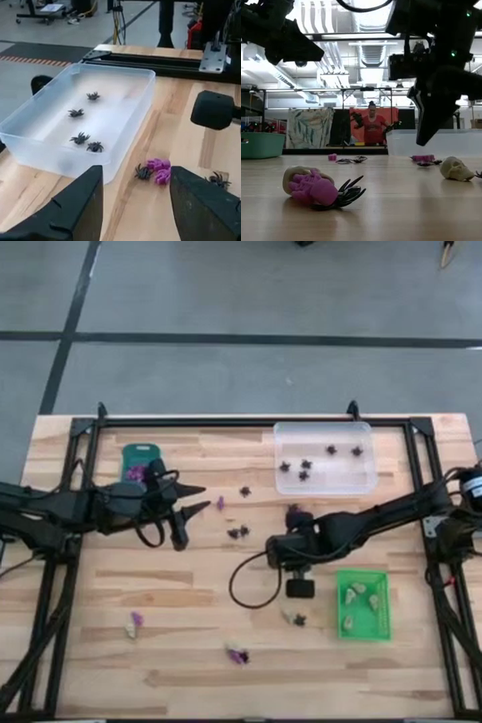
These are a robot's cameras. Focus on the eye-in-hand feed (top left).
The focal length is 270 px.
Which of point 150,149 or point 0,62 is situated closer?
point 150,149

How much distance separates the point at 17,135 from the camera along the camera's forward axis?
16.96 inches

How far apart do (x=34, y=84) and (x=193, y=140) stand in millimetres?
371

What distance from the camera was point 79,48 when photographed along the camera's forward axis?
3.198m

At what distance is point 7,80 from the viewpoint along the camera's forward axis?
266.5 cm

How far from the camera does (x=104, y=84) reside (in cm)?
58.8

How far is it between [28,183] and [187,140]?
0.259 m

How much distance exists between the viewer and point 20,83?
8.447 feet

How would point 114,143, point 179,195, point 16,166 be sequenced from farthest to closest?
point 16,166 → point 114,143 → point 179,195

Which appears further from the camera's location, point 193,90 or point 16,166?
point 193,90

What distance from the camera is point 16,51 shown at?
3.295 m

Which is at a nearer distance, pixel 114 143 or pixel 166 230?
pixel 166 230

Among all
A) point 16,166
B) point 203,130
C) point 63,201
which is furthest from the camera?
point 203,130

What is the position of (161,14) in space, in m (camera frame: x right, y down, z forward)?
(0.394, -1.012, 2.641)

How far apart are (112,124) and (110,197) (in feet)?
0.545

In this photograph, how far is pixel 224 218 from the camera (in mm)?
65

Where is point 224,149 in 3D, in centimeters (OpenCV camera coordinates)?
(16.2, 4.5, 42.6)

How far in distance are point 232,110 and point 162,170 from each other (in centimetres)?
14.3

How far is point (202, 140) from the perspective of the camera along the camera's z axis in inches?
17.57

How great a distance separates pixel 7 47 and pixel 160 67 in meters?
3.281

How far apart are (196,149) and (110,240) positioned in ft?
0.662

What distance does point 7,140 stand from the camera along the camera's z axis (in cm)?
38.4

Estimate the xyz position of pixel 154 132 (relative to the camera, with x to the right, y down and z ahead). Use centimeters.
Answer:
(5.8, 2.1, 47.1)
